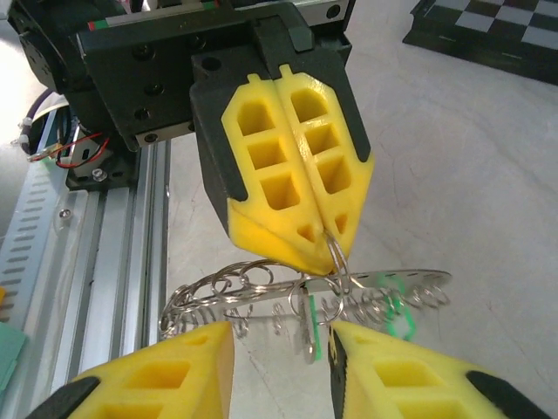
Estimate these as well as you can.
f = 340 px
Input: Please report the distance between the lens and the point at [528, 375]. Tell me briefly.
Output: 24.0 centimeters from the camera.
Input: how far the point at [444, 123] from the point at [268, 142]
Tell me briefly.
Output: Looks like 35.6 centimeters.
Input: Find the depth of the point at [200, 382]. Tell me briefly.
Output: I'd say 6.2 centimeters.
